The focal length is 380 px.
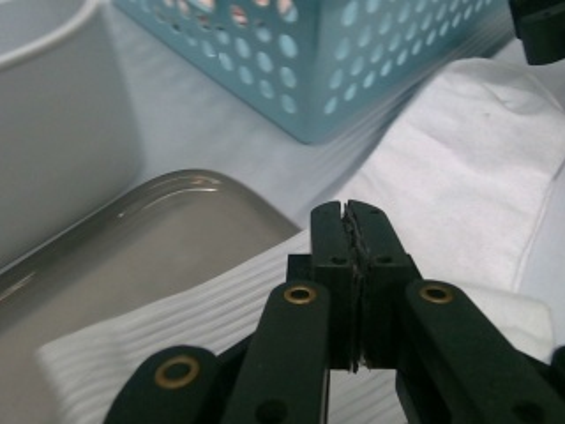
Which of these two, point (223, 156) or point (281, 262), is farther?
point (223, 156)

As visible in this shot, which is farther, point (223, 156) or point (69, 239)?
point (223, 156)

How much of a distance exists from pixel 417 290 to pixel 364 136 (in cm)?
14.6

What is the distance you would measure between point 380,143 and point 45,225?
150mm

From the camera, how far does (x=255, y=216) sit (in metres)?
0.17

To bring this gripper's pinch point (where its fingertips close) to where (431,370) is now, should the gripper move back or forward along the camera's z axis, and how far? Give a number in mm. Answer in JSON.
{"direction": "back", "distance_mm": 54}

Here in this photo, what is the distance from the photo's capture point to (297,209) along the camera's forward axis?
0.575 feet

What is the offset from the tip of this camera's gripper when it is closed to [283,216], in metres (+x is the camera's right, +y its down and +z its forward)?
(-0.016, -0.004, 0.057)

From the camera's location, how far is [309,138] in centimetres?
19.3

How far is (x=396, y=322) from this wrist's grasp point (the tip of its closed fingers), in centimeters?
4.2

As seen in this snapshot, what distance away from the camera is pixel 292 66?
0.16m

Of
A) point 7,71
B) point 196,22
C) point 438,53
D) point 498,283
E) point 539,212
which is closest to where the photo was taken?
point 7,71

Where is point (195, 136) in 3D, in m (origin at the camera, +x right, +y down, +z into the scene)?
(-0.045, -0.039, 0.199)

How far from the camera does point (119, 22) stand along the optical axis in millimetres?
256

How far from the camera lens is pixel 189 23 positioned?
201 millimetres

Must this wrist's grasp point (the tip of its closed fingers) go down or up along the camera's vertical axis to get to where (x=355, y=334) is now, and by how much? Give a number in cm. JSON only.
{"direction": "down", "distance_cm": 1.8}

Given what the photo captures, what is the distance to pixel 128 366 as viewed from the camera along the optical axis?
134 millimetres

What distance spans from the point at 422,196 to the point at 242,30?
0.361 ft

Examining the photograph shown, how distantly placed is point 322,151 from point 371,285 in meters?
0.13

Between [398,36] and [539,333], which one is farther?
[398,36]

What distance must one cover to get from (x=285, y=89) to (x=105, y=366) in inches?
5.25

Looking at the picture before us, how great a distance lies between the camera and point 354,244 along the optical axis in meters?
0.08

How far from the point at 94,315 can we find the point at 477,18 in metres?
0.29

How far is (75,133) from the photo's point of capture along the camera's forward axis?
0.14 metres

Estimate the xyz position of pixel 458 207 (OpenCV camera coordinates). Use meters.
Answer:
(0.079, -0.002, 0.168)

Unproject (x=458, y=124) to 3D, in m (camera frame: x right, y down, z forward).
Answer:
(0.089, -0.044, 0.189)

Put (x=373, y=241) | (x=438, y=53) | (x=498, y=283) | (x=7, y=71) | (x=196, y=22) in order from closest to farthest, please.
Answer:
(x=373, y=241) < (x=7, y=71) < (x=498, y=283) < (x=196, y=22) < (x=438, y=53)
